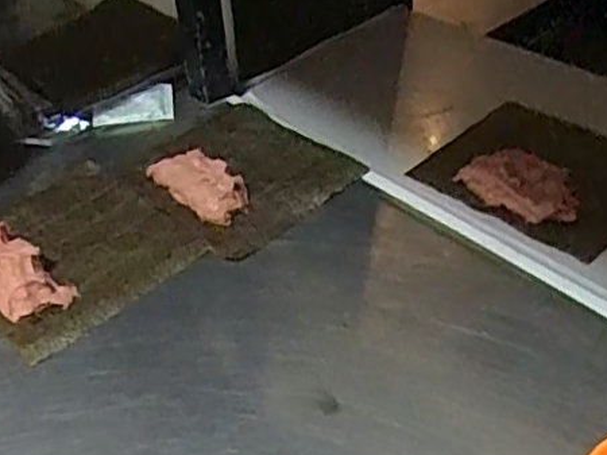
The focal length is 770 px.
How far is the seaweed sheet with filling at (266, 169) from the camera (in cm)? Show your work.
Edges: (129, 181), (365, 168)
True span: about 24.1 cm
Span in pixels = sqrt((365 - 129)^2 + (181 - 168)^2) = 236 px
Distance = focal length * true span / span in pixels = 770 * 24.1 / 236 = 78.6 cm
